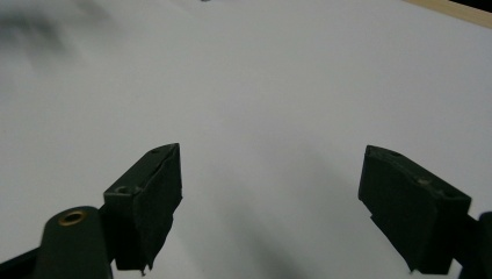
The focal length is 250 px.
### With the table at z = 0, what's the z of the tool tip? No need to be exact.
I'd estimate 6 centimetres.

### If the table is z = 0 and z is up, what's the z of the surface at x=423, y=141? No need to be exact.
Its height is 0 centimetres.

